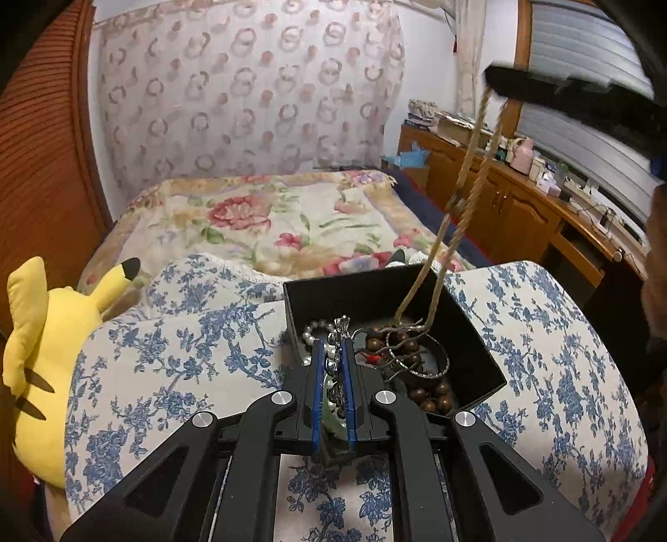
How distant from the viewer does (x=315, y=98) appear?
1.53 meters

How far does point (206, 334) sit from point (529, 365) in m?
0.33

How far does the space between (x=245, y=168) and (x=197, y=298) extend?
5.147ft

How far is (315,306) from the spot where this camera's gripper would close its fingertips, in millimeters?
83

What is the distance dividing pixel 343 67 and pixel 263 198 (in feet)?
4.36

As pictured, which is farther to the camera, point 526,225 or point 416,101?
point 416,101

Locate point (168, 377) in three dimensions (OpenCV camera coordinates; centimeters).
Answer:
(-14.1, 8.0, 17.6)

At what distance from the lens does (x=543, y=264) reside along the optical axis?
1034 mm

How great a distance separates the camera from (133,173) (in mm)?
1372

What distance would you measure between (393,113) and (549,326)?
2.14m

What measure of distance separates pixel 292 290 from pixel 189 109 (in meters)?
1.89

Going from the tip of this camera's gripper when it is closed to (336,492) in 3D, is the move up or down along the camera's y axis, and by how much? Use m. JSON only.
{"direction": "down", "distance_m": 0.106}

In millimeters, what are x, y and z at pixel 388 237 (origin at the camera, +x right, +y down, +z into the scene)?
(192, -161, 868)

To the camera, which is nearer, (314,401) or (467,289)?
(314,401)

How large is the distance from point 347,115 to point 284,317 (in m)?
1.96

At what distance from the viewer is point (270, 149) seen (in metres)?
1.70

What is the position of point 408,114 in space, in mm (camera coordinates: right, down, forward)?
(647, -1460, 1802)

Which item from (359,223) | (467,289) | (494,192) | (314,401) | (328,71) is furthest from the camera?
(328,71)

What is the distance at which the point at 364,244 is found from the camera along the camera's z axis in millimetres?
823

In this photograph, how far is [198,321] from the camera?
0.22 meters

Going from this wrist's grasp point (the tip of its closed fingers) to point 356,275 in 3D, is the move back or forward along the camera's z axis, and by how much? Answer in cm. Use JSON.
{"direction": "forward", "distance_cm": 7.3}

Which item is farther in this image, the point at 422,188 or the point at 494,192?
the point at 422,188

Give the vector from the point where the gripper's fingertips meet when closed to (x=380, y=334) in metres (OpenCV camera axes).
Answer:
(0.039, 0.007, 0.077)

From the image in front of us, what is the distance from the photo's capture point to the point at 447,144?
1.47 metres

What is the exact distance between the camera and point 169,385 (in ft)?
0.56

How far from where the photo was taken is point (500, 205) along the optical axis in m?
1.20

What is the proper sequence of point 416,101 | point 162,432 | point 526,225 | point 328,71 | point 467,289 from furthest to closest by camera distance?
1. point 416,101
2. point 328,71
3. point 526,225
4. point 467,289
5. point 162,432
